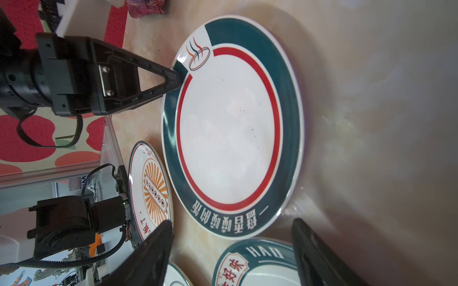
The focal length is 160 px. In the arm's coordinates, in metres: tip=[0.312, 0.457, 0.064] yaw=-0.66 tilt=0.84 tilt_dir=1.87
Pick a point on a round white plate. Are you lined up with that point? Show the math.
Round white plate: at (148, 180)
Spot straight below the gripper: (262, 206)
Gap right in the picture ≈ -0.241 m
Gap up in the picture ≈ -0.027 m (measured in the arm's xy plane; from this camera angle, the point appears above the landing spot)
Picture right, in the arm's axes = (cos(yaw), sin(yaw)) = (cos(-0.66), sin(-0.66)) = (0.790, -0.613)
Picture up, in the arm's axes = (-sin(yaw), cos(yaw)) = (0.613, 0.790)
Move = gap right * picture right + gap up * picture up = -0.241 * (0.790, -0.613) + (-0.027) * (0.613, 0.790) = (-0.207, 0.126) m
Goal = tip + move = (0.312, 0.457) + (-0.207, 0.126) = (0.105, 0.583) m
Distance to move = sqrt((-0.207)^2 + 0.126^2) = 0.242 m
Lined up (within 0.02 m)? 0.242 >= 0.02, so no
